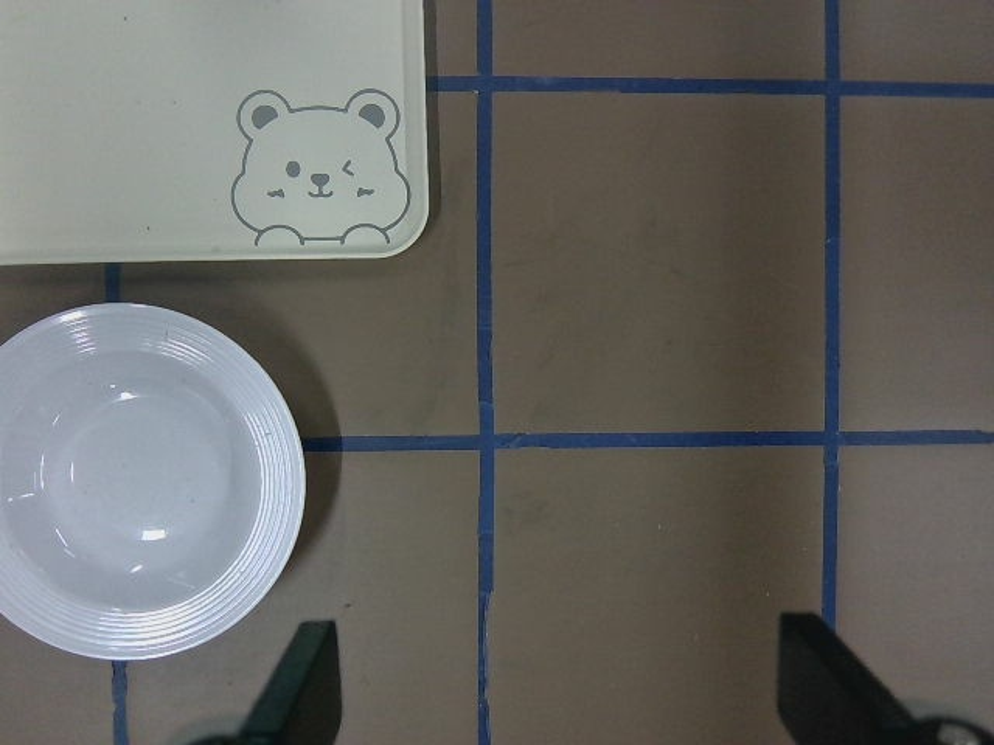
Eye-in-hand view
> What is the forward (approach-axis) distance from the jaw tips to the plate at (152,458)?
(1) 312.3 cm
(2) 30.9 cm
(3) 66.8 cm
(4) 144.4 cm
2
> gripper to the plate at (152,458): go left or go right?
(1) right
(2) left
2
